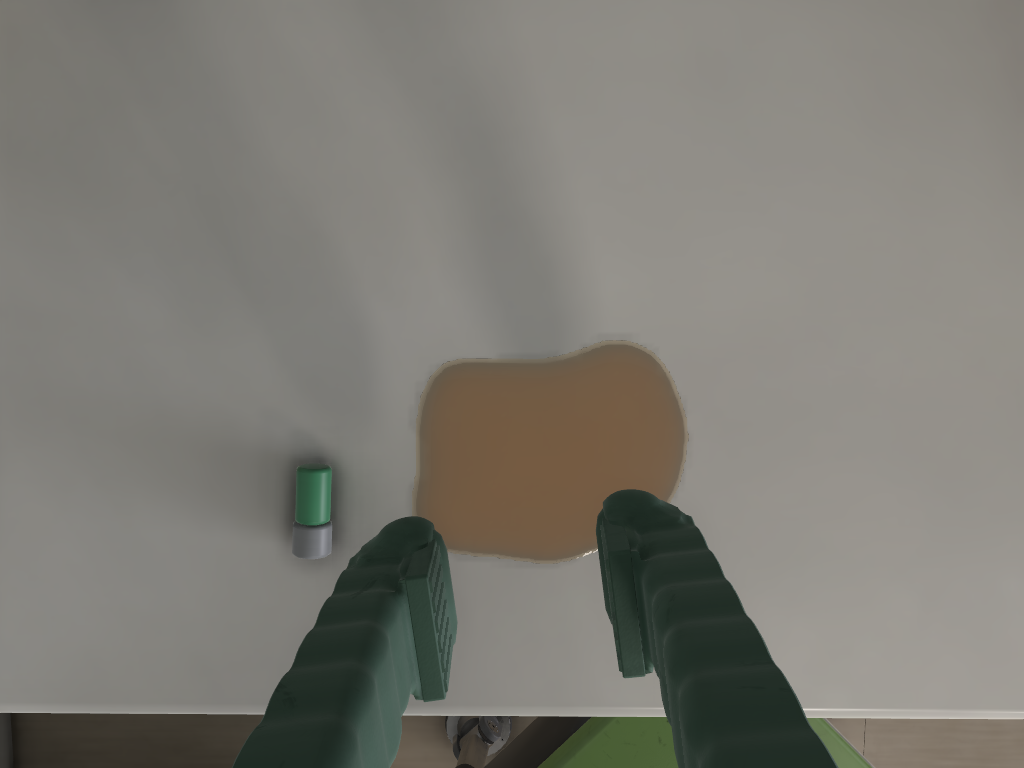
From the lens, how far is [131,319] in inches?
11.05

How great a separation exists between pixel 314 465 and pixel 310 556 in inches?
1.25

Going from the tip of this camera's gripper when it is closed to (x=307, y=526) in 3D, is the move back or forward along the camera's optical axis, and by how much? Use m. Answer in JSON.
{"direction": "forward", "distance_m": 0.048}

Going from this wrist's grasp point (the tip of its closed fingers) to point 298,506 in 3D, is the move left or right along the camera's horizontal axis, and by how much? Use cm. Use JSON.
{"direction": "left", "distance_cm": 7.9}

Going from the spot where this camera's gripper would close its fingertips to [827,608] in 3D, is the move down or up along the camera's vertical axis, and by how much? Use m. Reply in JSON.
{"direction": "down", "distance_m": 0.027}

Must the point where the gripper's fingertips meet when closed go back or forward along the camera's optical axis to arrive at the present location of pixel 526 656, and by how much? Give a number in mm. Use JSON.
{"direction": "forward", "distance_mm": 66}

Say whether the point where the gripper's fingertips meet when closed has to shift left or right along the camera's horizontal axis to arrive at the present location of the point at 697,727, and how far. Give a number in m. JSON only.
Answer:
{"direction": "right", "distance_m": 0.024}

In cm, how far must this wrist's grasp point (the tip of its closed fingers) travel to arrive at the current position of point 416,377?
8.9

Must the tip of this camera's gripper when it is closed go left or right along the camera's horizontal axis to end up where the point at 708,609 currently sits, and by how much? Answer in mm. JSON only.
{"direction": "right", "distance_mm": 35}

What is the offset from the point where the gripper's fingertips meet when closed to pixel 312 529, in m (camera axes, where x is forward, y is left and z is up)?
(0.047, 0.074, 0.005)

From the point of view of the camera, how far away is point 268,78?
10.71 inches

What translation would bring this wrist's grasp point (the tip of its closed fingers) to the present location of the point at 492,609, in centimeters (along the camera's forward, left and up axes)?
(6.4, 1.1, -2.7)

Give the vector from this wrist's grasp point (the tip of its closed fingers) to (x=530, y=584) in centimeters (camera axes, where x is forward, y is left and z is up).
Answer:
(6.3, -0.3, -1.8)

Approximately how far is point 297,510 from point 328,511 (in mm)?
11

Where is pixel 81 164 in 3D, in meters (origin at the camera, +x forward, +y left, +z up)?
(0.275, 0.151, 0.077)

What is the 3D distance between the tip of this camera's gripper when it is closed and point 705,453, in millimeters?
93

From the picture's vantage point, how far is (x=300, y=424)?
0.932 ft

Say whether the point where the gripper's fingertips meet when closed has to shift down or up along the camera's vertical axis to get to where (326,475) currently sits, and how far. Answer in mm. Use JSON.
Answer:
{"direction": "up", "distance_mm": 24}

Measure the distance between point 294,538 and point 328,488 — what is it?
0.02 metres

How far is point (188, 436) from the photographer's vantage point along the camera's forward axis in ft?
0.94
